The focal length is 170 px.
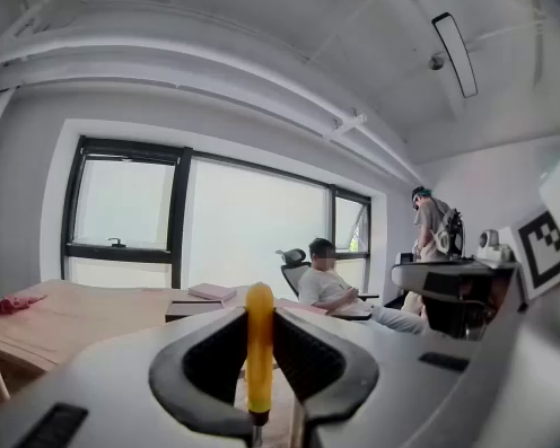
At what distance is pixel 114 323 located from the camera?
391 millimetres

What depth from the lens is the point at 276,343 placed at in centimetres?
9.7

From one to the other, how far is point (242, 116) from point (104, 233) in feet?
4.757

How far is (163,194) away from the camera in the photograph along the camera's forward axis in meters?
1.178

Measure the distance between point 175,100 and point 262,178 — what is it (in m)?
1.044

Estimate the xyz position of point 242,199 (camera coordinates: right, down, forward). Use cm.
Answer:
(-35.5, -23.7, 156.9)

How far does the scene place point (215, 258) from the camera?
1.408 metres

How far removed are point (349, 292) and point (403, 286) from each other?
112.3cm

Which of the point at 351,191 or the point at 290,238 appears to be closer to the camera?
the point at 290,238

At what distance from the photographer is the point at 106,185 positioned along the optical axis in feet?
3.021

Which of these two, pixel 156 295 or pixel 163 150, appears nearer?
pixel 156 295

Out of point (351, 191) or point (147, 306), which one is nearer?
point (147, 306)

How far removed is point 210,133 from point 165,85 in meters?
0.466

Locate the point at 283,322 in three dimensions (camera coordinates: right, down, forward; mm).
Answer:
(3, 56, 90)

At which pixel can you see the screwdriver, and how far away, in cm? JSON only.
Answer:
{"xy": [260, 341], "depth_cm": 9.5}

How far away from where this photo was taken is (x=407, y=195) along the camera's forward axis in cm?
294.7

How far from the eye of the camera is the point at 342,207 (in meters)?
2.462

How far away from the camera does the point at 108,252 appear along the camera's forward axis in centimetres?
90.1
